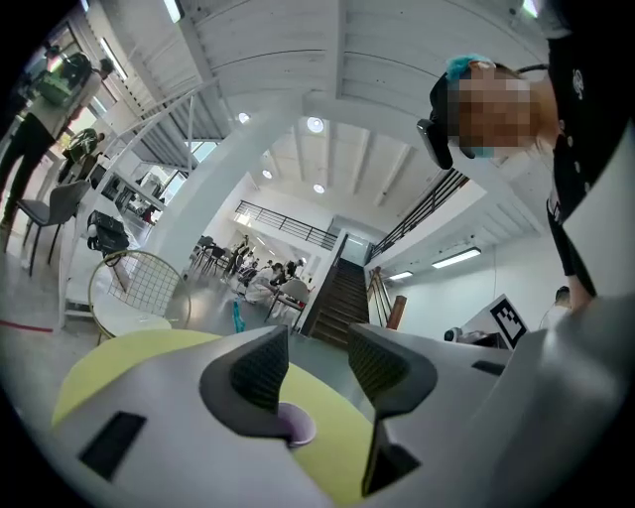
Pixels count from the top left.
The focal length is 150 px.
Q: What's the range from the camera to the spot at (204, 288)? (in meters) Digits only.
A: 2.26
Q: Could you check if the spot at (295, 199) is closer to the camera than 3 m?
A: No
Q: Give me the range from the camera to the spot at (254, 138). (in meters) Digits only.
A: 0.94
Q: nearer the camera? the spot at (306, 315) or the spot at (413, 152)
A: spot at (306, 315)
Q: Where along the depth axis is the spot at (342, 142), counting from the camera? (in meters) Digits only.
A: 4.96
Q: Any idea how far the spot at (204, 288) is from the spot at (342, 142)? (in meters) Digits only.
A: 6.32
